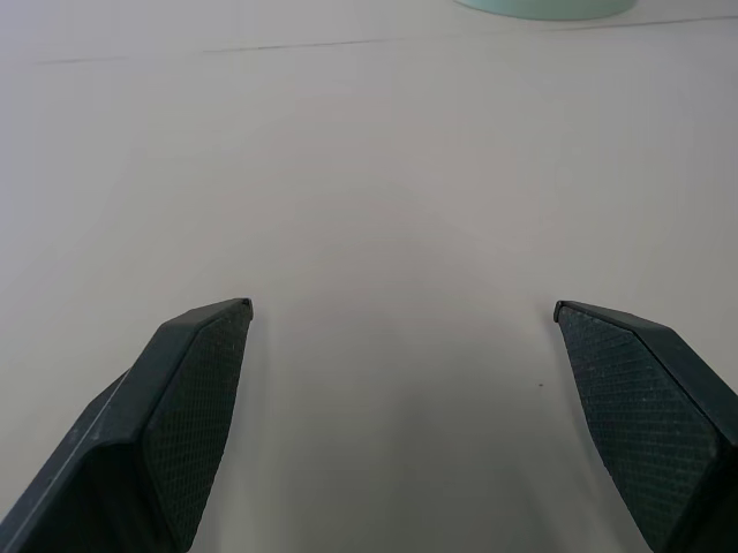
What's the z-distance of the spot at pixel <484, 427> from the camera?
96 mm
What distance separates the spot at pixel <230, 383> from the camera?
84 mm
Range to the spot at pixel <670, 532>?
63 mm
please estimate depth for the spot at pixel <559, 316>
103 mm
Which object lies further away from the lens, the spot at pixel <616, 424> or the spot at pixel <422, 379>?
The spot at pixel <422, 379>
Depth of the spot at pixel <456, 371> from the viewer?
105 mm
